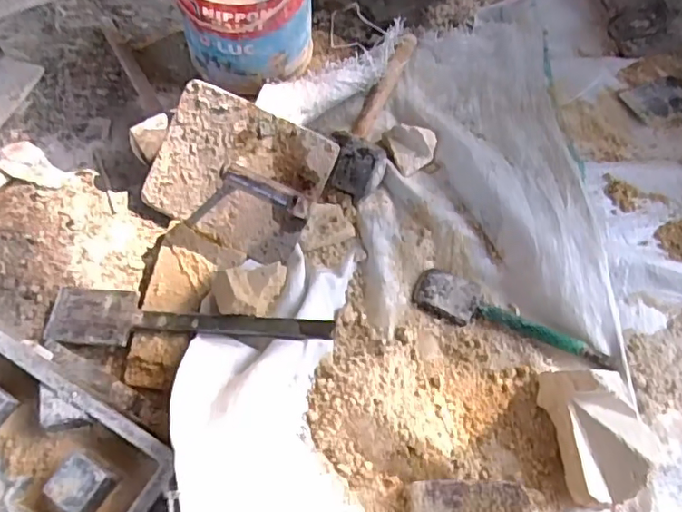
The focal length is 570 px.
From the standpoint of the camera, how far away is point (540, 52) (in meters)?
0.836

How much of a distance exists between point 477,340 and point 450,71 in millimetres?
412

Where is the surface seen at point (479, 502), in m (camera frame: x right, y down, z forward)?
(0.134, 0.238, 0.545)

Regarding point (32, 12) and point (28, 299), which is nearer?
point (28, 299)

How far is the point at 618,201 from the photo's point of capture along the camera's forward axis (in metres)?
0.734

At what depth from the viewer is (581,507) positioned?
56.3 centimetres

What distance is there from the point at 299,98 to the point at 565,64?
16.20 inches

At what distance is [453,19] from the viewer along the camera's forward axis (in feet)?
2.894

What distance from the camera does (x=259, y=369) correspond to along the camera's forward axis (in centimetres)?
57.1

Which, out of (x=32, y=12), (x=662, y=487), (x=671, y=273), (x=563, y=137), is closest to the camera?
(x=662, y=487)

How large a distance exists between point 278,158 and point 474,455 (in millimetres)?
402

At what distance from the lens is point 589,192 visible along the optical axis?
0.726m

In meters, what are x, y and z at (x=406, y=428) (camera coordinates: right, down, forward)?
(0.068, 0.176, 0.581)

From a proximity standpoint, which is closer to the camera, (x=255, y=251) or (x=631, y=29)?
(x=255, y=251)

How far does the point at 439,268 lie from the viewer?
0.710 m

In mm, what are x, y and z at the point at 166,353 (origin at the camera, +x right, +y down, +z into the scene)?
(-189, 106, 627)

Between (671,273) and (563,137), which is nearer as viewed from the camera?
(671,273)

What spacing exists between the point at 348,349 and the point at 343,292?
0.236 ft

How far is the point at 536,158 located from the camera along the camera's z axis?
2.448 ft

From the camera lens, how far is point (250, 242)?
0.694 metres

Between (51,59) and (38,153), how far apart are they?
16.5 centimetres

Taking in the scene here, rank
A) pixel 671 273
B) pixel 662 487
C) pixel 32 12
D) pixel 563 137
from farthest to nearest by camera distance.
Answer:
pixel 32 12, pixel 563 137, pixel 671 273, pixel 662 487

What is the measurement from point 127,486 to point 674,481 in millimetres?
538
